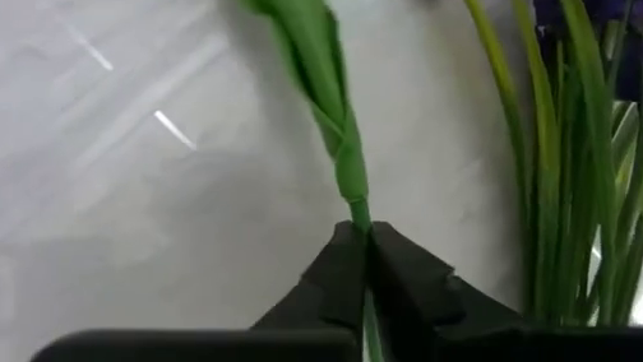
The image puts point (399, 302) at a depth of 72 millimeters.
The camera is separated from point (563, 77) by 120 millimeters.
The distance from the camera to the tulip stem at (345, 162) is 105 millimeters.
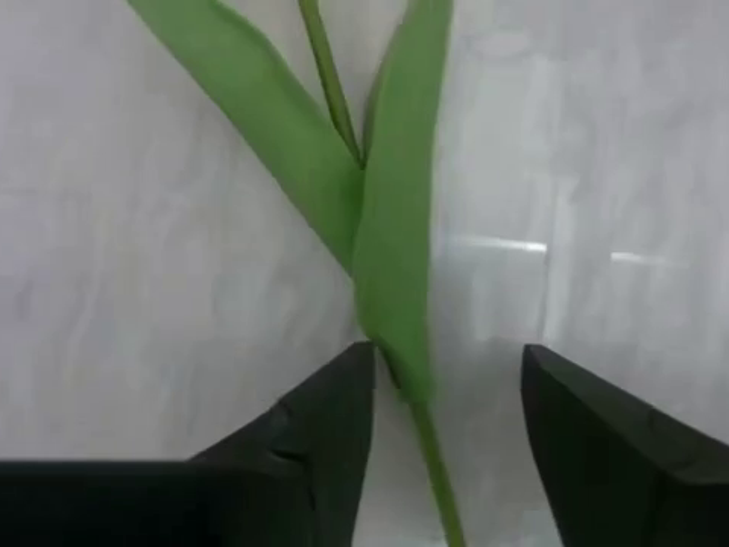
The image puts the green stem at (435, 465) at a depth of 108 millimeters.
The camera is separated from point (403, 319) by 103 millimeters.
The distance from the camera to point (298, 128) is 111 millimeters.
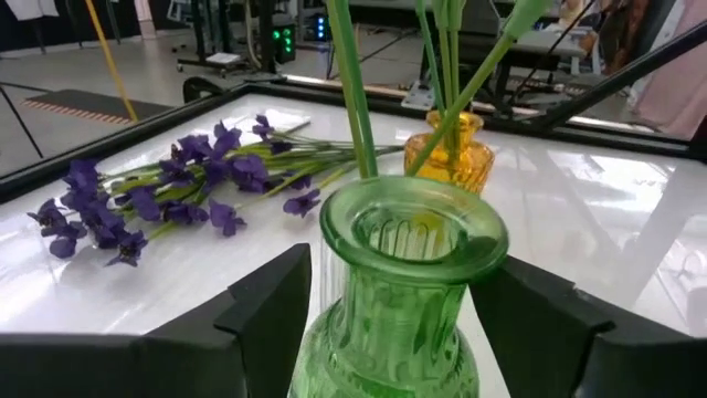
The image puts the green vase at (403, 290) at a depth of 83 millimeters.
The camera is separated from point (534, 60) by 1042 millimeters.
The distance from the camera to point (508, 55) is 1048 millimeters.
